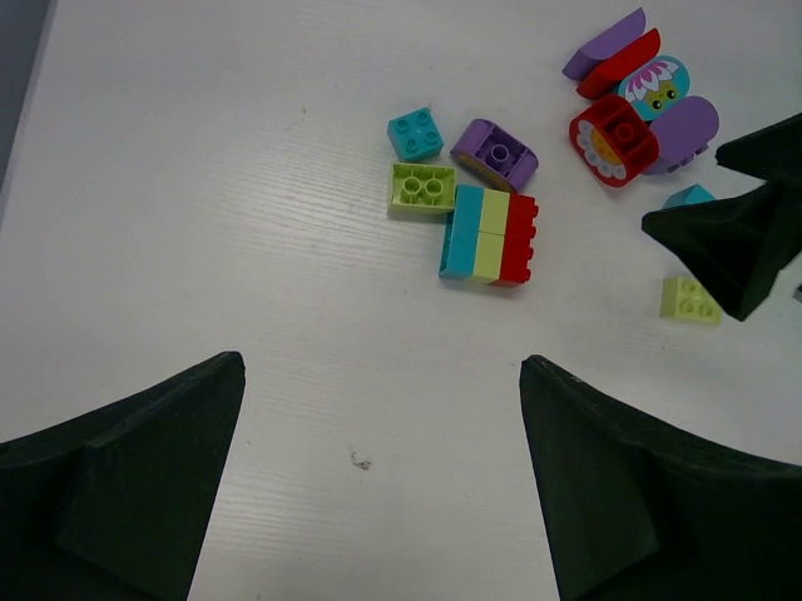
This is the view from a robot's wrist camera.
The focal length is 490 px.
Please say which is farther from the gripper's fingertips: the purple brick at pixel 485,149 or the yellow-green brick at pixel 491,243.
the purple brick

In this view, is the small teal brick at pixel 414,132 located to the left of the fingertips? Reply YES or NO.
NO

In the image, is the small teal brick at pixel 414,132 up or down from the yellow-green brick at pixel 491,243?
up

